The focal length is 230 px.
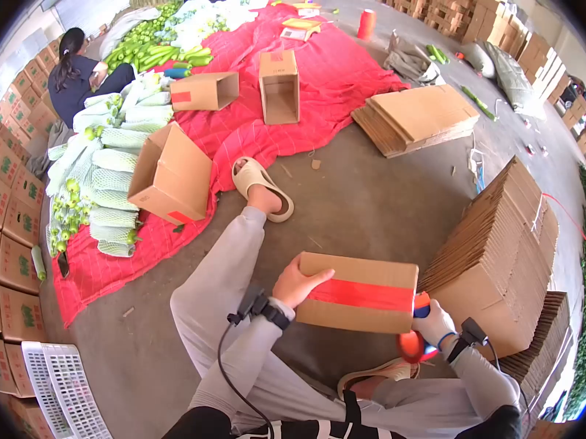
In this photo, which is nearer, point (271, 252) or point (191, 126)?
point (271, 252)

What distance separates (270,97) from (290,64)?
10.77 inches

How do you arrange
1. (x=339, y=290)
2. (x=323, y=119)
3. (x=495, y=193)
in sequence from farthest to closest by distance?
(x=323, y=119)
(x=495, y=193)
(x=339, y=290)

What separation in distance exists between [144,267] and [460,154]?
151.6 centimetres

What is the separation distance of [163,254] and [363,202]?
749 mm

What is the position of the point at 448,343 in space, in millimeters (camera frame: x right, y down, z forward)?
(308, 243, 311)

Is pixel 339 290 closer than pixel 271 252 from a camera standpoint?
Yes

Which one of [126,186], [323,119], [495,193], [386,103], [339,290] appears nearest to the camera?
[339,290]

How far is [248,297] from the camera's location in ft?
1.231

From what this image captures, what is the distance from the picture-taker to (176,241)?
719mm

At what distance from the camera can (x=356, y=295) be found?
42.3 centimetres

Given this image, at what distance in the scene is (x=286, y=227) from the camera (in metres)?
0.758

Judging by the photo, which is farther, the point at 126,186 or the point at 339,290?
the point at 126,186

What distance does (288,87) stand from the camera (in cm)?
98.9

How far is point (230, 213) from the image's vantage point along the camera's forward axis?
795 mm

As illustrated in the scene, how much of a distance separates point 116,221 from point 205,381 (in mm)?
670

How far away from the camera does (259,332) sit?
34.2 cm

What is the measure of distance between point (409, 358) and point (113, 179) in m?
1.068

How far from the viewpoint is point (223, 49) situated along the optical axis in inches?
51.43

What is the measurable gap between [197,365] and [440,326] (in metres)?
0.505

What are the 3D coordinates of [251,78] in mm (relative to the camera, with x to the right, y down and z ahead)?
(-234, -799, 1078)

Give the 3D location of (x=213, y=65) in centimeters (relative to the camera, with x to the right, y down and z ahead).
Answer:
(-53.5, -104.8, 118.7)

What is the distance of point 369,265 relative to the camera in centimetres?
43.4
